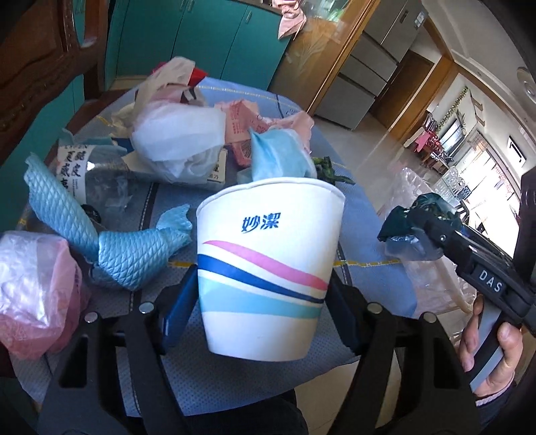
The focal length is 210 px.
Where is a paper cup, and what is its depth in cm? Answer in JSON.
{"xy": [268, 268], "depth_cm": 8.0}
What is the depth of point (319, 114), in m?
1.79
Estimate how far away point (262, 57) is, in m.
1.28
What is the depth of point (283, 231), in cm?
8.5
